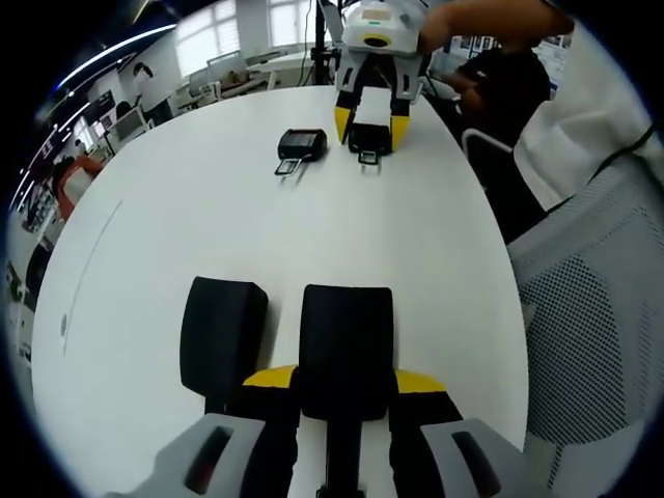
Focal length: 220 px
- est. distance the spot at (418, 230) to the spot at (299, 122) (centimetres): 25.6
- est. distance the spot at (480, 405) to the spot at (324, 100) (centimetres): 50.8
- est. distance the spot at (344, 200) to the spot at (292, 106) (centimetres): 30.0
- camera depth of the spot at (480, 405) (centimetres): 10.4
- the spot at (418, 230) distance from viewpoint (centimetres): 17.6
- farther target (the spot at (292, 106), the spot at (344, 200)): spot at (292, 106)
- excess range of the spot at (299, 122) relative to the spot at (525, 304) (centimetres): 14.1
